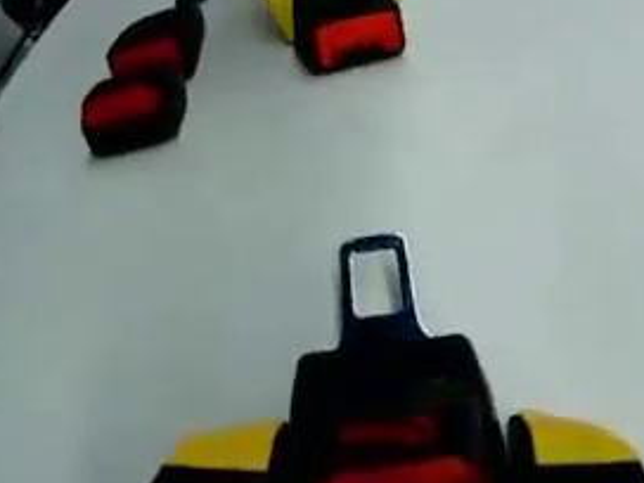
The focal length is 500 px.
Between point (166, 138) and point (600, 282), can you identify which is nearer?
point (600, 282)

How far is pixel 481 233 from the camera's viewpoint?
0.17 m

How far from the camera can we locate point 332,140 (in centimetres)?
21.4

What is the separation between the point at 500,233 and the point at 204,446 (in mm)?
120

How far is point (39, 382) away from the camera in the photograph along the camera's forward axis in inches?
6.43

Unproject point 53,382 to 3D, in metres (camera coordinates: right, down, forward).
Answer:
(-0.101, 0.054, 0.162)

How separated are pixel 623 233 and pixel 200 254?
0.16 meters

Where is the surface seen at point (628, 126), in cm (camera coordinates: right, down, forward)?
(13.4, -4.9, 18.6)

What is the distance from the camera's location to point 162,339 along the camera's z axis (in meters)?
0.17

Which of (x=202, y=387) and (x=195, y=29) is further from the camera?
(x=195, y=29)

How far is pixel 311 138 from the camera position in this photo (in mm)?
217

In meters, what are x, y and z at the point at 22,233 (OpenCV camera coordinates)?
(-0.152, -0.001, 0.220)

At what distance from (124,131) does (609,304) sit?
22.0 cm

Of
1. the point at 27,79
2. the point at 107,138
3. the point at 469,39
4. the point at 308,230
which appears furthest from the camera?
the point at 27,79

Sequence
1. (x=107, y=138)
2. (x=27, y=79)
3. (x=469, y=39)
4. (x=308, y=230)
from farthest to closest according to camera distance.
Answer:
1. (x=27, y=79)
2. (x=469, y=39)
3. (x=107, y=138)
4. (x=308, y=230)

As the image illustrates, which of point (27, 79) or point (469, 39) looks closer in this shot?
point (469, 39)

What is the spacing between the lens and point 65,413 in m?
0.15

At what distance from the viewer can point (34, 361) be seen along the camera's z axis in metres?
0.17

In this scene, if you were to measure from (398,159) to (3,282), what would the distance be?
0.19m

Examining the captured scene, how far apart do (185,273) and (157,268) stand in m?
0.01

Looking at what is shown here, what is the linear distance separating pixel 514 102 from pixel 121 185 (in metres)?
0.19

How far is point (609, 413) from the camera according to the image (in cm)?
11.9

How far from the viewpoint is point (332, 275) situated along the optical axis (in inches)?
6.67
